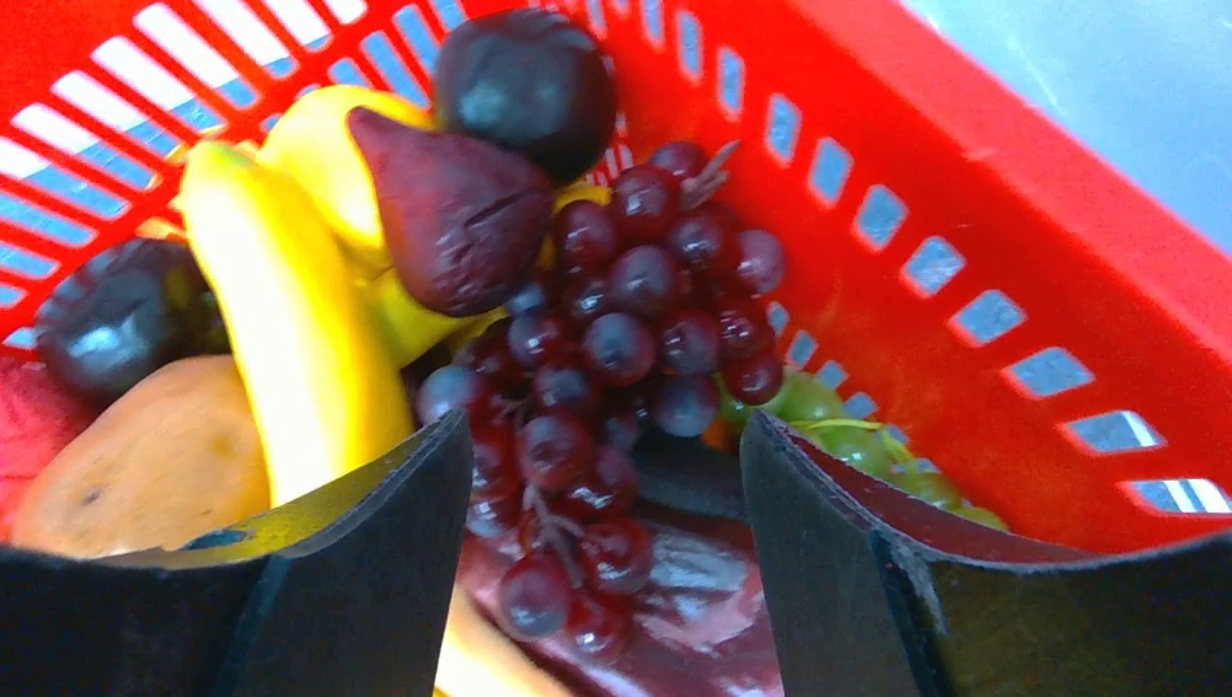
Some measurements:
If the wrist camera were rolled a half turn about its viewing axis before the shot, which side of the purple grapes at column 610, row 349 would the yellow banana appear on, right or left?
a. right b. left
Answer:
a. right
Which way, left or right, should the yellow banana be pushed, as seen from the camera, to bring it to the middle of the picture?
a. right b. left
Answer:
a. right
